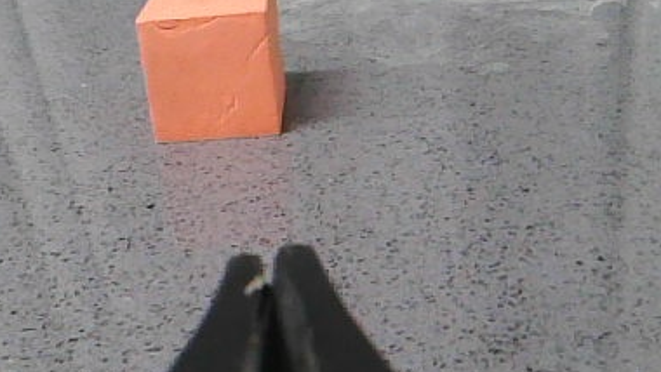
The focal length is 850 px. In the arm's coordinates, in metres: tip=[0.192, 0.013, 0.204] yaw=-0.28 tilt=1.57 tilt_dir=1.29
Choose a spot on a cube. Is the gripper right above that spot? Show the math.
Cube: at (209, 42)
Where the gripper would land: below the picture
Gap right in the picture ≈ -0.038 m
Gap up in the picture ≈ 0.268 m
Picture right, in the arm's axes = (cos(yaw), sin(yaw)) = (cos(-0.28), sin(-0.28)) = (0.961, -0.276)
Picture up, in the arm's axes = (-sin(yaw), cos(yaw)) = (0.276, 0.961)
Move = gap right · picture right + gap up · picture up = -0.038 · (0.961, -0.276) + 0.268 · (0.276, 0.961) = (0.037, 0.268) m
Goal = tip + move = (0.192, 0.013) + (0.037, 0.268) = (0.229, 0.281) m
Length of the move = √(0.037² + 0.268²) = 0.271 m
Lined up (within 0.02 m)? 0.271 ≥ 0.02, so no
